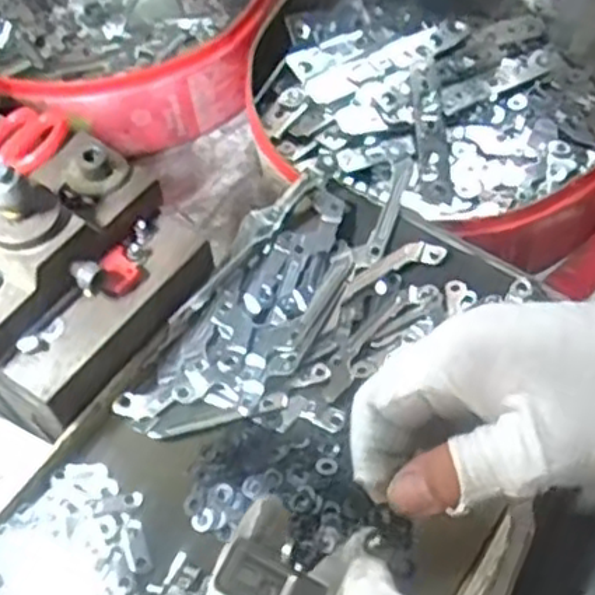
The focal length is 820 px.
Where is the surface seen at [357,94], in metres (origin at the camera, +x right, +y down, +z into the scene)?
(0.041, -0.129, 0.562)

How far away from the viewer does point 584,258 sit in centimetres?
51.8

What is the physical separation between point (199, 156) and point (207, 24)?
0.119 m

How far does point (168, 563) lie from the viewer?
0.350 meters

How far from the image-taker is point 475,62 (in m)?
0.596

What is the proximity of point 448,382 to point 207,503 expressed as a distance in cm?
14.5

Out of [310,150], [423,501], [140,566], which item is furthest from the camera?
[310,150]

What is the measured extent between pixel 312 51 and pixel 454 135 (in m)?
0.108

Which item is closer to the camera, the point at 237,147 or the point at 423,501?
the point at 423,501

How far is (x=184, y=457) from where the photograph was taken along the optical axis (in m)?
0.378

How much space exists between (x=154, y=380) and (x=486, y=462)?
0.641 ft

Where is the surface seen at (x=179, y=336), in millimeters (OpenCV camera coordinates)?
(-57, 21, 413)

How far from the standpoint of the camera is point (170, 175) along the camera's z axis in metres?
0.571

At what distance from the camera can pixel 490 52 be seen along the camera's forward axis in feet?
1.986

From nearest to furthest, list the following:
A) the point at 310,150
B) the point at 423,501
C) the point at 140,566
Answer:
1. the point at 423,501
2. the point at 140,566
3. the point at 310,150

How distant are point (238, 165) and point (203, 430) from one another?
244 millimetres

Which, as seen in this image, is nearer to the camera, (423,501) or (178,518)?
(423,501)

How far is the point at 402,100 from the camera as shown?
0.559 meters

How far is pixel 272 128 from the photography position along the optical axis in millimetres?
550

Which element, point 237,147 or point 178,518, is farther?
point 237,147

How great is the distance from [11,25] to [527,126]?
0.368 metres

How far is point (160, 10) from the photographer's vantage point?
66.1 cm

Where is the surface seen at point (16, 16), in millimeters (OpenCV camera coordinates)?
(-197, -194, 644)
